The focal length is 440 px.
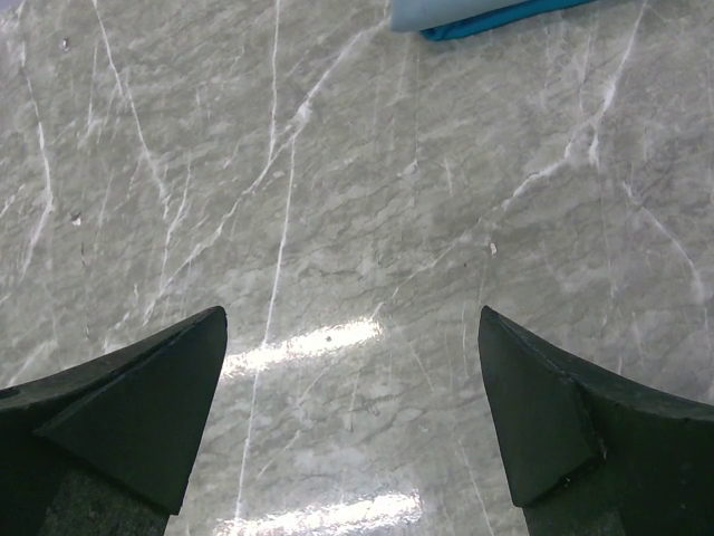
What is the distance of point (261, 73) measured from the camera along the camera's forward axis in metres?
0.37

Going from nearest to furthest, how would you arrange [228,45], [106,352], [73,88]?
[106,352] < [228,45] < [73,88]

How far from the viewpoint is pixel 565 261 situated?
0.28 m

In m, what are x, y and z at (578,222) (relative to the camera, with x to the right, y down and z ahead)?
(0.136, -0.028, 0.280)

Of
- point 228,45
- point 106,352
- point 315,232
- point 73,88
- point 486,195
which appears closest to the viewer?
point 486,195

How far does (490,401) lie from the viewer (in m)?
0.14

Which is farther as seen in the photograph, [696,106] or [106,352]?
[106,352]

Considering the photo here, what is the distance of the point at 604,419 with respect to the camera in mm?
70

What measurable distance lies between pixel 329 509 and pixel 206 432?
107mm

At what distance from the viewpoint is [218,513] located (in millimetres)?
308

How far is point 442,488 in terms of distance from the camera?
0.27m

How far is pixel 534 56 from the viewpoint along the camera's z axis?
1.016ft

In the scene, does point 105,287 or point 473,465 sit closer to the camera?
point 473,465

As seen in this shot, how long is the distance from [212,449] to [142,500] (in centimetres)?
24.6

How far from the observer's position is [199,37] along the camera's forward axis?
15.72 inches

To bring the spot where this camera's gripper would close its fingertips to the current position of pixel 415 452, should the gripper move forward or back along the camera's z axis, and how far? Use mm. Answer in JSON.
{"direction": "forward", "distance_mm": 131}

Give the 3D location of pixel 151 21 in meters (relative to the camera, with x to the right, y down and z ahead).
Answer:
(-0.208, -0.236, 0.420)

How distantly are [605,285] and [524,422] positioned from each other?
199 millimetres

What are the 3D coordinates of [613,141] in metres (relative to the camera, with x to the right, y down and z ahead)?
(0.161, -0.082, 0.284)

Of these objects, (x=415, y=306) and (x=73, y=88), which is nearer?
(x=415, y=306)

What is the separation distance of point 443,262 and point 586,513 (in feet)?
0.74

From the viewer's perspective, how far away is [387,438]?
0.29 meters

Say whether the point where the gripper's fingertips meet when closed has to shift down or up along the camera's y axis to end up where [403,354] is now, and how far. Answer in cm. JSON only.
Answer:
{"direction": "down", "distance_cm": 4.1}

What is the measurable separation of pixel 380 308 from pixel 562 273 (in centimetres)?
12.0

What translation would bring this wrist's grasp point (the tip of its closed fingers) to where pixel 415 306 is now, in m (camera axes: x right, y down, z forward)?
(0.039, 0.009, 0.149)

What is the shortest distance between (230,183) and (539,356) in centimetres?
31.2

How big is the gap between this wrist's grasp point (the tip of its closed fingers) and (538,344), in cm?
6.3
